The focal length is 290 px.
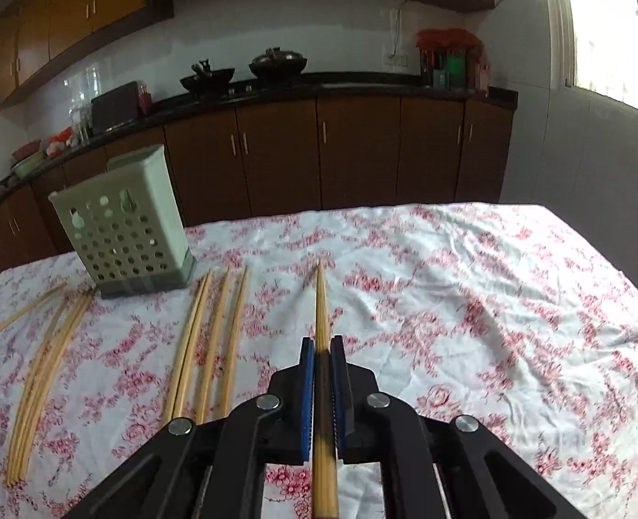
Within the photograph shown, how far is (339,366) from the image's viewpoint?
0.096 metres

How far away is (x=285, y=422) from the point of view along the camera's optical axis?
72 mm

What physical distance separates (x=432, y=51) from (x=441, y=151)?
764mm

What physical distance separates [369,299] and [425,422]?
0.628 feet

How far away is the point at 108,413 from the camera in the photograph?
158 mm

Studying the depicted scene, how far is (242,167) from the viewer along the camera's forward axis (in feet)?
4.400

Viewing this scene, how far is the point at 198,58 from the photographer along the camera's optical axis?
1.387m

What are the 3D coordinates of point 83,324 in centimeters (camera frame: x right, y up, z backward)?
(-27.0, -7.0, -23.7)

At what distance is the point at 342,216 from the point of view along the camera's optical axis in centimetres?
39.4

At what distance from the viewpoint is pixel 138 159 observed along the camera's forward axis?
0.786ft

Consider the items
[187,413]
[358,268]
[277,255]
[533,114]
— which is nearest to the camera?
[187,413]

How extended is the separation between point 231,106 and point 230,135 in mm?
147

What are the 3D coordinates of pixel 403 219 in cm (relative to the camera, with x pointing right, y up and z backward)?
(11.7, 5.6, -38.3)

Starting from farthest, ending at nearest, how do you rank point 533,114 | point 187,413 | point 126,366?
point 533,114 > point 126,366 > point 187,413

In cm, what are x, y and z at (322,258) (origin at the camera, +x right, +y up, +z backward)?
(0.4, 0.1, -31.5)

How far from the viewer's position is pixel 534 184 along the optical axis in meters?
1.230

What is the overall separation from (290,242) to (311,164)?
1.129 metres

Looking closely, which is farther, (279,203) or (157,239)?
(279,203)

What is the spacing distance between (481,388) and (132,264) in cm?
34.2

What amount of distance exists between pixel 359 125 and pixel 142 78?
1.527 metres

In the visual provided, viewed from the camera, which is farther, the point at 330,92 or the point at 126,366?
the point at 330,92

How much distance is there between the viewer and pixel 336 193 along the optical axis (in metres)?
1.489

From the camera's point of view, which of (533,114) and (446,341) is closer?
(446,341)
